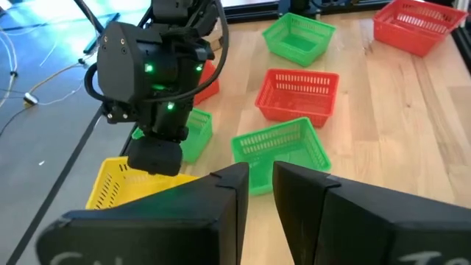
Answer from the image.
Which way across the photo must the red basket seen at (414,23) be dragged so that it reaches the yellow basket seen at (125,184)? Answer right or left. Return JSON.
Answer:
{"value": "left"}
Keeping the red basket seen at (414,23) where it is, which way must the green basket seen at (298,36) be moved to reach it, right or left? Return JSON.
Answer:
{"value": "right"}
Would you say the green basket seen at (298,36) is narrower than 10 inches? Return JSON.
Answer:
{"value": true}
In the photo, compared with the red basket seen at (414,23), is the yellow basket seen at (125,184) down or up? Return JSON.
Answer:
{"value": "down"}
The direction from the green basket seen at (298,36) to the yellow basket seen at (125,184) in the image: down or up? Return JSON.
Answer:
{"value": "down"}
